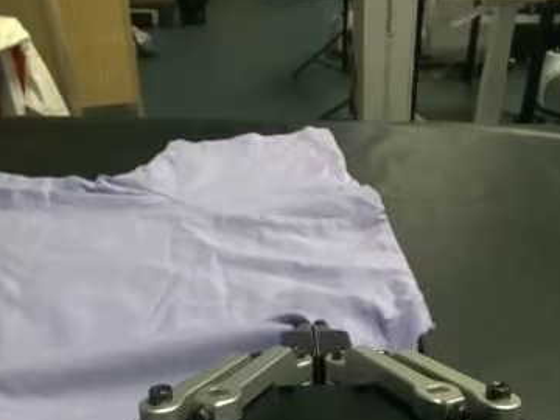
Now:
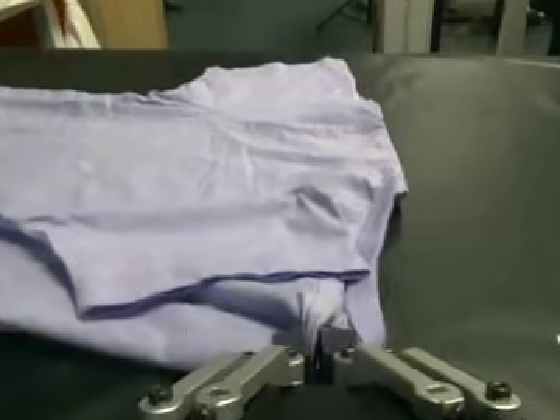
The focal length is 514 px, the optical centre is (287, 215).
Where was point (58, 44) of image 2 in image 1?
[16, 100]
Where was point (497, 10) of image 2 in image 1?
[469, 55]
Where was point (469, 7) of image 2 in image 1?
[442, 53]
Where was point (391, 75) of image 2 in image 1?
[383, 150]
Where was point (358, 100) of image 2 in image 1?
[351, 185]
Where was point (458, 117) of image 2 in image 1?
[470, 208]
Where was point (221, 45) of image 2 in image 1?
[195, 98]
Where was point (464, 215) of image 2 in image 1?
[501, 361]
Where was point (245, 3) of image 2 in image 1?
[219, 50]
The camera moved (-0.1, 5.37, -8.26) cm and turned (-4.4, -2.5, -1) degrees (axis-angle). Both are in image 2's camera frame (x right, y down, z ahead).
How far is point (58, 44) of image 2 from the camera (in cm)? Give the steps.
Match in image 1: (16, 100)
Lens distortion: small
Corrected for the turn = (16, 100) rotated by (4.4, 2.5, 1) degrees = (41, 56)
Parallax in x = 41 − 58 = -17 px
Pixels from centre = 41 − 287 = -246 px
Depth = (focal length × move right − pixels from centre × move ahead) / parallax = (514 × (-0.1) − (-246) × (-8.26)) / (-17) = (-51.4 − 2031.96) / (-17) = -2083.36 / (-17) = 122.6 cm
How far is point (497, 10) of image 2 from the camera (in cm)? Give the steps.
Match in image 1: (469, 55)
Lens distortion: small
Corrected for the turn = (469, 55) rotated by (4.4, 2.5, 1) degrees = (503, 11)
Parallax in x = 503 − 497 = 6 px, too small to triangulate
Estimated depth ≈ 307.7 cm
